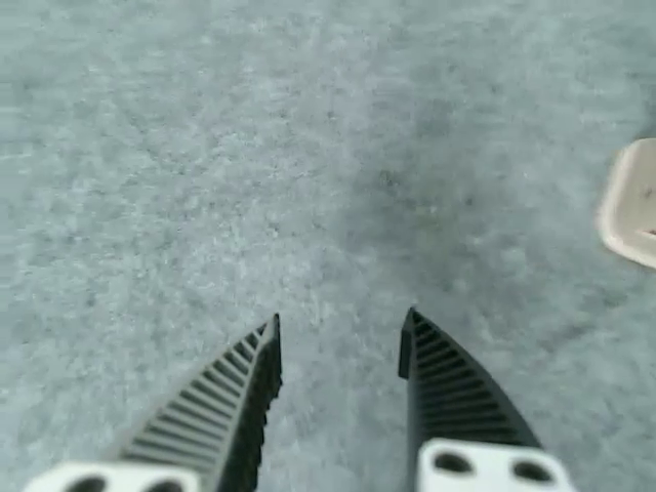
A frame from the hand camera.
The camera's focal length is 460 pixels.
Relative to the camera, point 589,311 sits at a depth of 25.0 cm.
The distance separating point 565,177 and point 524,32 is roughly 8.9 cm.
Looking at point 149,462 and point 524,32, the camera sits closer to point 149,462.
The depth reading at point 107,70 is 27.2 cm.
